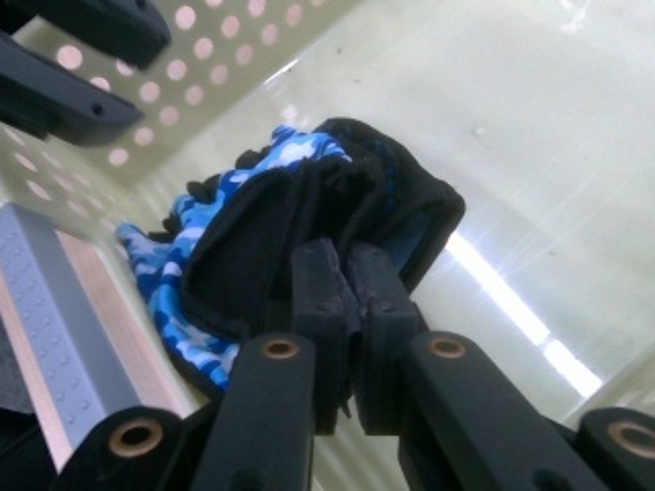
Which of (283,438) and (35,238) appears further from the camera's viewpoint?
(35,238)

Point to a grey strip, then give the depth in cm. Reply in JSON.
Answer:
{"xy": [46, 307], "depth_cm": 10.1}

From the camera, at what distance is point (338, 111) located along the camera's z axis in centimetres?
20.6

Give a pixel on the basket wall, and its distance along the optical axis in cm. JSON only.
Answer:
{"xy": [199, 62], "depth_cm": 19.2}

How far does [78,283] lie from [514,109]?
6.85 inches

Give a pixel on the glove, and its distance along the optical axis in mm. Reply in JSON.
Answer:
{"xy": [271, 236], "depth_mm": 117}

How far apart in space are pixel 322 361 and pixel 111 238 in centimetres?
11.8

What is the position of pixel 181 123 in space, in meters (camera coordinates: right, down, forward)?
(-0.069, -0.058, 0.206)

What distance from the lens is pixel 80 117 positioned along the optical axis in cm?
10.8

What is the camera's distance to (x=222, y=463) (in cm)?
4.7

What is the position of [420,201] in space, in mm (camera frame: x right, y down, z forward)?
(21, -10, 104)

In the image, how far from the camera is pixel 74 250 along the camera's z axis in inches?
5.01

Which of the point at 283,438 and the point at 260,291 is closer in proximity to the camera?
the point at 283,438

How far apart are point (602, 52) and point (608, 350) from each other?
0.12 m

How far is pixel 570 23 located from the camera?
0.648 feet

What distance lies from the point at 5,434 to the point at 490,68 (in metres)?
0.51

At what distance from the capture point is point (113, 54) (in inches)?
5.05

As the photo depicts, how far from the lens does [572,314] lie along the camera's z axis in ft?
0.51

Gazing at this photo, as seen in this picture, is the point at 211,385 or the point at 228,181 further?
the point at 228,181

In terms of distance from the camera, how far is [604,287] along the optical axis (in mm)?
156
